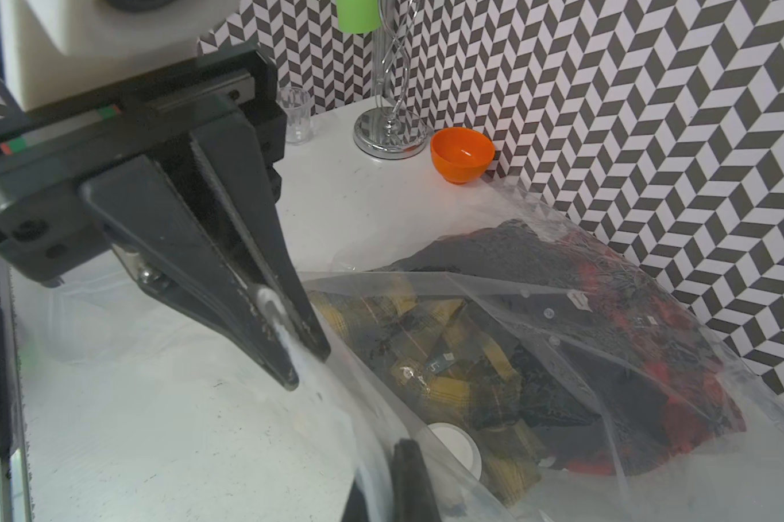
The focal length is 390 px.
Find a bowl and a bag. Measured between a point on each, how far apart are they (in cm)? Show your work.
Bowl: pixel (462, 158), depth ≈ 67.9 cm
Bag: pixel (771, 464), depth ≈ 41.8 cm
Offset across the image ≈ 44.6 cm
Depth offset = 67.9 − 41.8 = 26.1 cm
Distance = √(offset across the image² + depth offset²) = √(44.6² + 26.1²) = 51.7 cm
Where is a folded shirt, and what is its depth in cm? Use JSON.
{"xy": [652, 309], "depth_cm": 49.3}
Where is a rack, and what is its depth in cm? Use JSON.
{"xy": [389, 140], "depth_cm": 72.6}
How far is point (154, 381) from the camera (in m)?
0.435
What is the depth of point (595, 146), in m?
0.505
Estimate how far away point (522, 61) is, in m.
0.544
